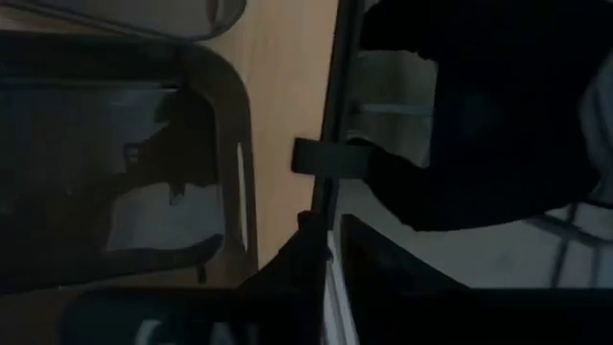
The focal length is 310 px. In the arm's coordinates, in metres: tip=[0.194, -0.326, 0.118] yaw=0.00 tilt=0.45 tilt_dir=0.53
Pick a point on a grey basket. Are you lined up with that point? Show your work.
Grey basket: pixel (114, 172)
Where the gripper would land: (255, 180)
Offset right in the picture ≈ -0.091 m
Offset up in the picture ≈ 0.009 m
Picture right, in the arm's axes = (cos(yaw), sin(yaw)) = (cos(0.00), sin(0.00)) = (1.000, 0.000)
Picture up, in the arm's axes = (-sin(yaw), cos(yaw)) = (0.000, 1.000)
Move = offset right × picture right + offset up × picture up = -0.091 × (1.000, 0.000) + 0.009 × (0.000, 1.000) = (-0.091, 0.009) m
Goal = tip + move = (0.194, -0.326) + (-0.091, 0.009) = (0.103, -0.317) m
Length of the move = √((-0.091)² + 0.009²) = 0.091 m
Lined up (within 0.02 m)? 0.091 ≥ 0.02, so no
